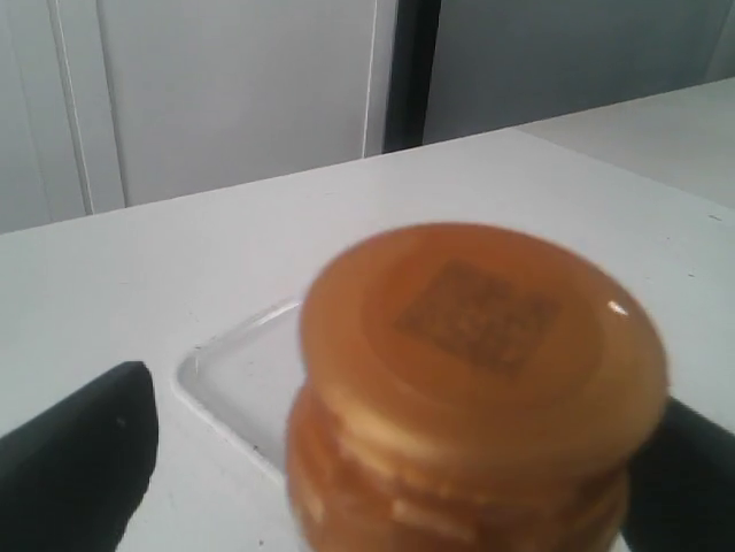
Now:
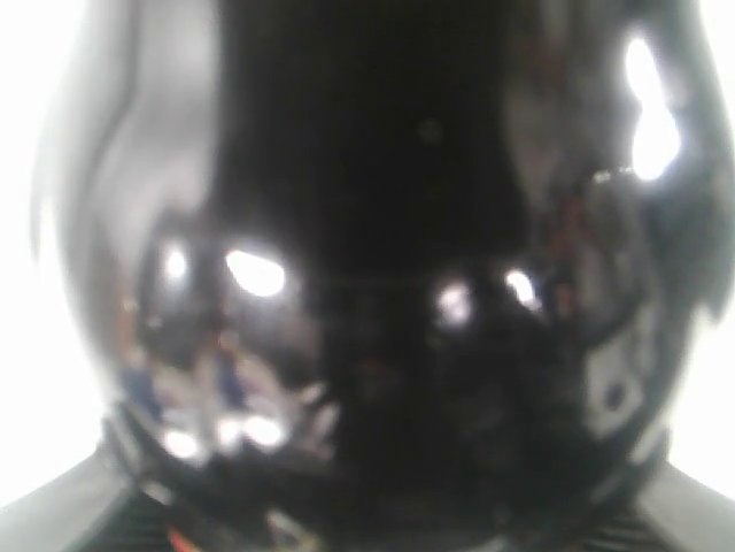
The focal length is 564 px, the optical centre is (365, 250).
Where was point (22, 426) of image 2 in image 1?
out of view
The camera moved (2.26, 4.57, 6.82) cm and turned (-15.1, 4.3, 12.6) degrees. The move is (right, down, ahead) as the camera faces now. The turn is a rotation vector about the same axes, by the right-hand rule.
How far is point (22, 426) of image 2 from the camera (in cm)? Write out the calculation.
Same point in image 1: out of view, so can't triangulate
Depth by eye ≈ 21.6 cm
